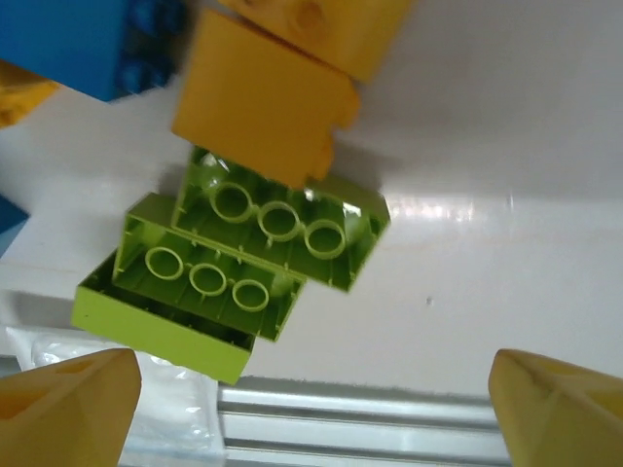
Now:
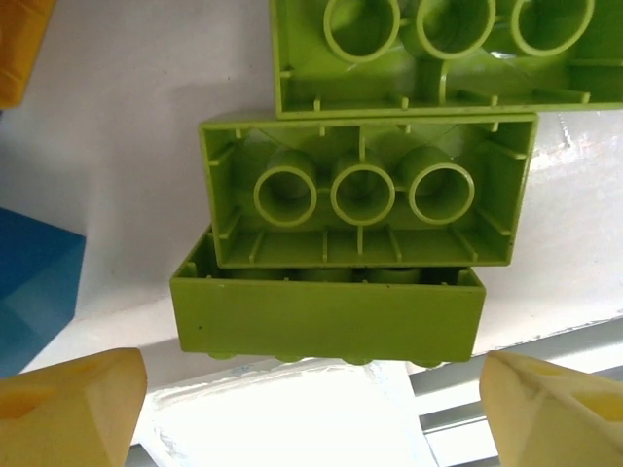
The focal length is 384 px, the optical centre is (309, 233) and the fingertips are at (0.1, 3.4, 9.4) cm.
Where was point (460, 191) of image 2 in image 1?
[264, 297]
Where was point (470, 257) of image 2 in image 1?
[257, 331]
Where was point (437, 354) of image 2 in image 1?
[217, 375]
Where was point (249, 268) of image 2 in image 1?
[130, 291]
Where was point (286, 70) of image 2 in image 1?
[182, 208]
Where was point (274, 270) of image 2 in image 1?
[144, 298]
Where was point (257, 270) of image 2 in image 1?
[135, 294]
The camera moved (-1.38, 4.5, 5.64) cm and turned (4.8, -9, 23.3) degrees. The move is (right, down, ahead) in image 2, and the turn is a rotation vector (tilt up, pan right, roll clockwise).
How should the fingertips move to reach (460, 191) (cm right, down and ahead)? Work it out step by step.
Same point in image 1: (264, 297)
Lens distortion: small
Corrected for the turn = (264, 297) rotated by (-4.8, 9, -23.3) degrees = (359, 330)
Disparity in y = 330 − 191 = 139 px
Pixels from centre = 330 − 233 = 97 px
Depth = (focal length × move down − pixels from centre × move ahead) / disparity = (384 × 4.5 − 97 × 5.64) / 139 = (1728 − 547.08) / 139 = 1180.92 / 139 = 8.5 cm
Right of the camera = (x − centre x) × depth / focal length = (460 − 309) × 8.5 / 384 = 3.3 cm
Down from the camera = (y − centre y) × depth / focal length = (191 − 233) × 8.5 / 384 = -0.9 cm
From the fingertips = (right, down, depth) − fingertips = (3.3, -0.9, 8.5) − (0.1, 3.4, 9.4) = (3.2, -4.3, -0.9) cm
Is that point where the fingertips would close? no
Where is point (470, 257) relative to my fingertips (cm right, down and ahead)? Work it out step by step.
Same point in image 1: (257, 331)
Lens distortion: small
Corrected for the turn = (257, 331) rotated by (-4.8, 9, -23.3) degrees = (366, 366)
Disparity in y = 366 − 257 = 109 px
Pixels from centre = 366 − 233 = 133 px
Depth = (focal length × move down − pixels from centre × move ahead) / disparity = (384 × 4.5 − 133 × 5.64) / 109 = (1728 − 750.12) / 109 = 977.88 / 109 = 9.0 cm
Right of the camera = (x − centre x) × depth / focal length = (470 − 309) × 9.0 / 384 = 3.8 cm
Down from the camera = (y − centre y) × depth / focal length = (257 − 233) × 9.0 / 384 = 0.6 cm
From the fingertips = (right, down, depth) − fingertips = (3.8, 0.6, 9.0) − (0.1, 3.4, 9.4) = (3.7, -2.8, -0.4) cm
Is that point where the fingertips would close? no
